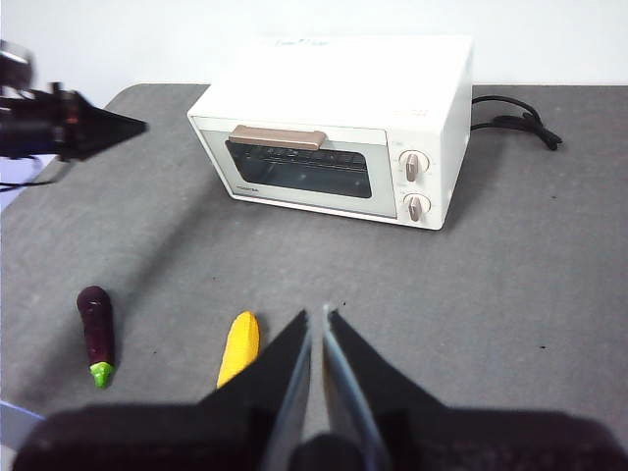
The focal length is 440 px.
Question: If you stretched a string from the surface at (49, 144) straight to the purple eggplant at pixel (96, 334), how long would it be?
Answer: 27.7 cm

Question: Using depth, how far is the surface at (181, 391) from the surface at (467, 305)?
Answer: 39.2 cm

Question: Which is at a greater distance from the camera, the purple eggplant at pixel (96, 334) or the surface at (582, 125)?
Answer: the surface at (582, 125)

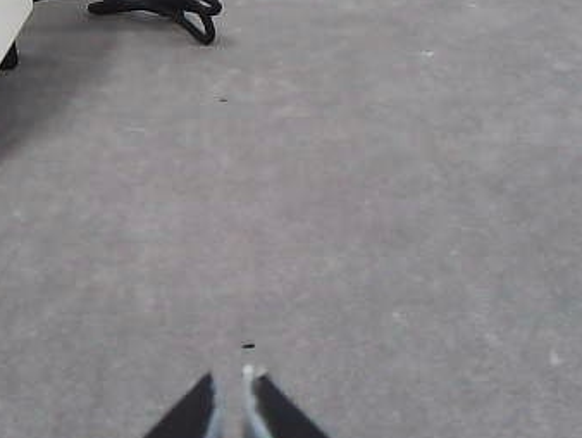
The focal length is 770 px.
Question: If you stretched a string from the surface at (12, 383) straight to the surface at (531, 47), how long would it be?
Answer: 49.8 cm

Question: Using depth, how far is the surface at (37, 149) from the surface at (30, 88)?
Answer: 9.1 cm

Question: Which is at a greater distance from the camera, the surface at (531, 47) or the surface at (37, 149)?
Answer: the surface at (531, 47)

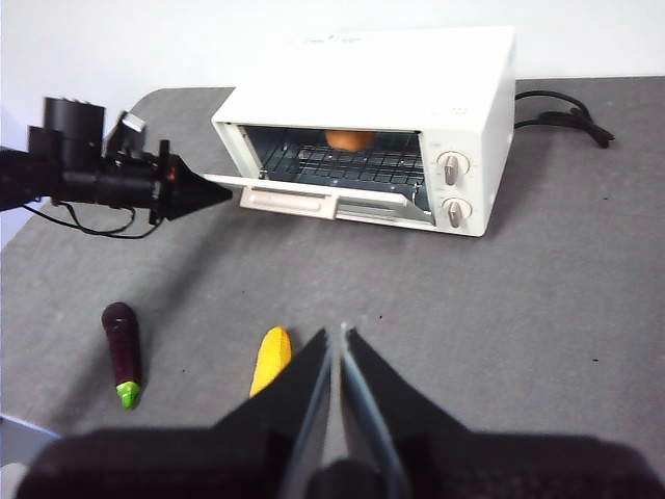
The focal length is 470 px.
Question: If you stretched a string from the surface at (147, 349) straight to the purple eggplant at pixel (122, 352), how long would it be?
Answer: 3.9 cm

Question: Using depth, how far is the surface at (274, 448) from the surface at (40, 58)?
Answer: 146.2 cm

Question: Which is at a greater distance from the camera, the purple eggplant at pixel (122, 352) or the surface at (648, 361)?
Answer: the purple eggplant at pixel (122, 352)

